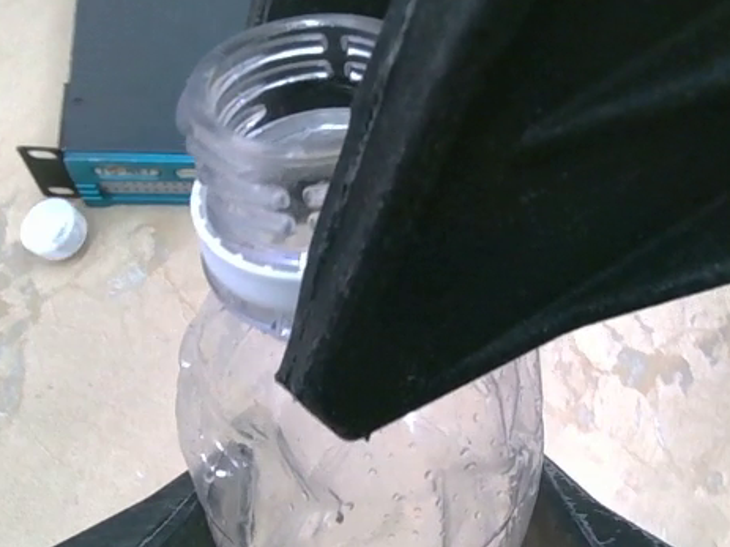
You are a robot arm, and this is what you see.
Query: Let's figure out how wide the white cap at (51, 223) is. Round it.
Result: Best guess: 3cm.
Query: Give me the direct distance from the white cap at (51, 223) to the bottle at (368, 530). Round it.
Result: roughly 34cm
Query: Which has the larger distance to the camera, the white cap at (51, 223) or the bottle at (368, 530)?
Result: The farther one is the white cap.
